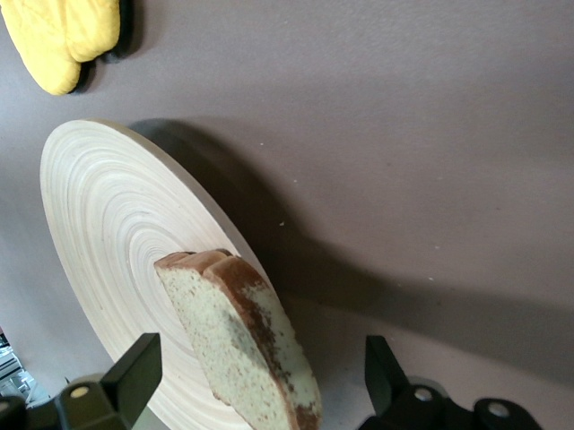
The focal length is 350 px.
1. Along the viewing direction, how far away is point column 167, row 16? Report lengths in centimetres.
Approximately 20.2 centimetres.
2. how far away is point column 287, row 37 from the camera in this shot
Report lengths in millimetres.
Approximately 162 millimetres.
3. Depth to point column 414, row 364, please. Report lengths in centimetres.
About 18.7 centimetres.
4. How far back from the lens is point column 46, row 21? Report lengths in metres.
That's 0.221 metres.
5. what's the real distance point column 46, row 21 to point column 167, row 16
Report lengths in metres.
About 0.087 metres, straight-line.
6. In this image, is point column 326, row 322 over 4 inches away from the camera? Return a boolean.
True
